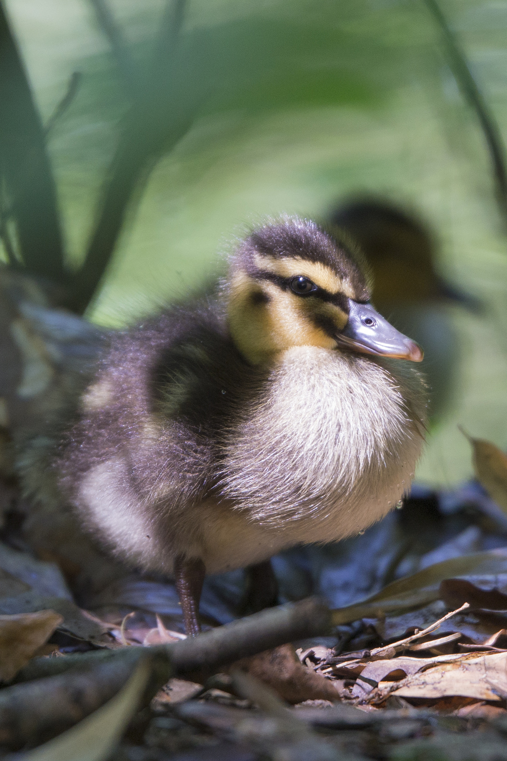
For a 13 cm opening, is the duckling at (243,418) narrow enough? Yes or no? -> yes
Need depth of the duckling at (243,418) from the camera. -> approximately 24.3 cm
